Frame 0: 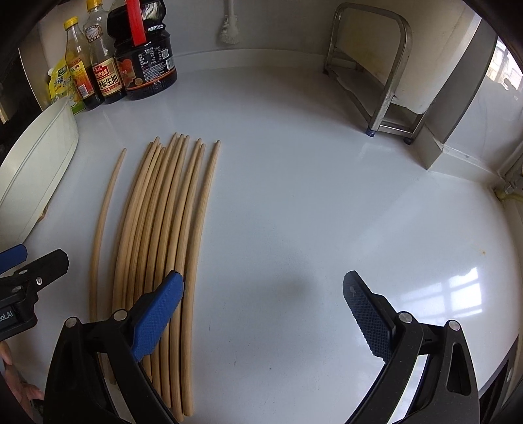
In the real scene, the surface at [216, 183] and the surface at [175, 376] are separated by 15.3 cm, point to point.
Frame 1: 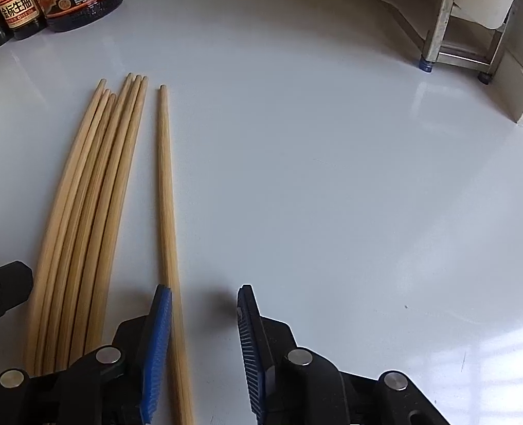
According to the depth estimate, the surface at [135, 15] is 26.8 cm from the camera.
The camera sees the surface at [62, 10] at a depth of 24.3 cm.
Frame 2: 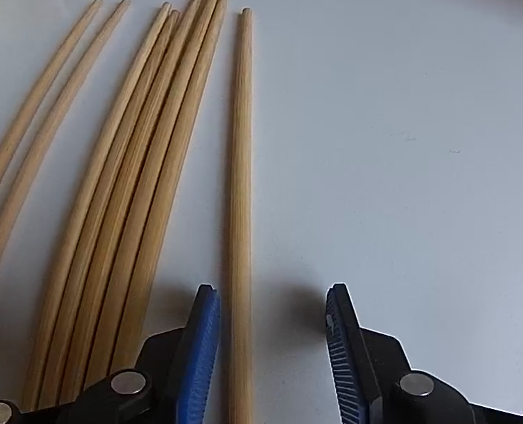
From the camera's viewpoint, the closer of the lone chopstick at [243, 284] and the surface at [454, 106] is the lone chopstick at [243, 284].
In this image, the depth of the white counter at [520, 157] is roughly 14.7 cm.
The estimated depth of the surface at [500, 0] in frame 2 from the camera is 19.2 cm.
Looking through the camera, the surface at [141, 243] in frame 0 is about 13.3 cm away.
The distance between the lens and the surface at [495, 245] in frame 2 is 13.2 cm.
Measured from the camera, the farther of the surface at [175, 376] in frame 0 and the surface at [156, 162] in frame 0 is the surface at [156, 162] in frame 0.
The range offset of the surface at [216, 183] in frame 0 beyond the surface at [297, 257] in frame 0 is 2.7 cm.
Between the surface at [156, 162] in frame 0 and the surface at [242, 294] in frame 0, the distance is 14.9 cm.
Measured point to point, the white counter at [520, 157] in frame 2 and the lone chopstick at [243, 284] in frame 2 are 11.4 cm apart.
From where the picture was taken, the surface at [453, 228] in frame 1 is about 14.8 cm away.
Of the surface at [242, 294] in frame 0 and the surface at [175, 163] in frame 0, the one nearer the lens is the surface at [242, 294] in frame 0.
